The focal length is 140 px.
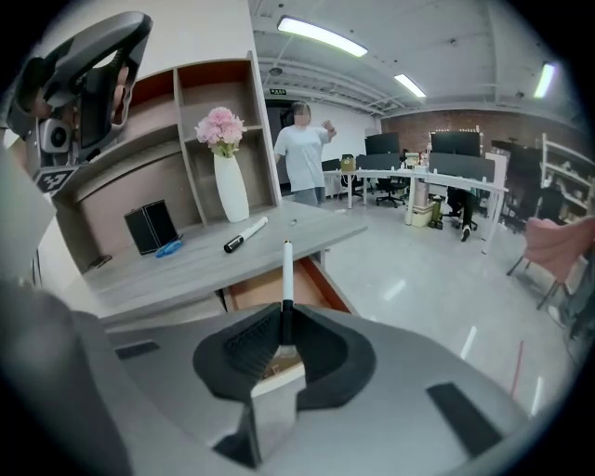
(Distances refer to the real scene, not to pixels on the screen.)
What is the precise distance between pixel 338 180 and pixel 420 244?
2927mm

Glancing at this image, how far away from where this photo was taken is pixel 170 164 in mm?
383

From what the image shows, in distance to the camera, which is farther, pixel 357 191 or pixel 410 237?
pixel 357 191

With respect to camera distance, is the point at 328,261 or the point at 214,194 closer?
the point at 214,194

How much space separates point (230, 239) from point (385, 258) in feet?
4.428

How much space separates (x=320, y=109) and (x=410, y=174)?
297.3 cm

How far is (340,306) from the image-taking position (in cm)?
22.8

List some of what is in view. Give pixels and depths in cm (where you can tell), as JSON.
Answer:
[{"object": "thin white pen", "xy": [286, 271], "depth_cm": 12.4}, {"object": "black box", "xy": [152, 227]}, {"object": "person", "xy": [302, 157]}, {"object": "black-and-white marker", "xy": [244, 234], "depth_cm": 25.9}, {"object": "open wooden drawer", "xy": [272, 290]}]

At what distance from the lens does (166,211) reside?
318mm

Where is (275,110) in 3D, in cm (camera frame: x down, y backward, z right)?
(-344.5, -295.2, -44.1)

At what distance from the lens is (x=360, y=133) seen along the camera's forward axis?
3460mm

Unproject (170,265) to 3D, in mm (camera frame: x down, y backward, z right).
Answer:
(49, -209, -225)

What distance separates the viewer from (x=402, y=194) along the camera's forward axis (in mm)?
2983

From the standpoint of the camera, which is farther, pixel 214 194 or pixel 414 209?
pixel 414 209

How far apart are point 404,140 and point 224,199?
217.02 inches

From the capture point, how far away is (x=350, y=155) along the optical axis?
128.34 inches

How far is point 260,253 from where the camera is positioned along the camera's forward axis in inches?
8.39

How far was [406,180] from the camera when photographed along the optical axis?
8.203 feet
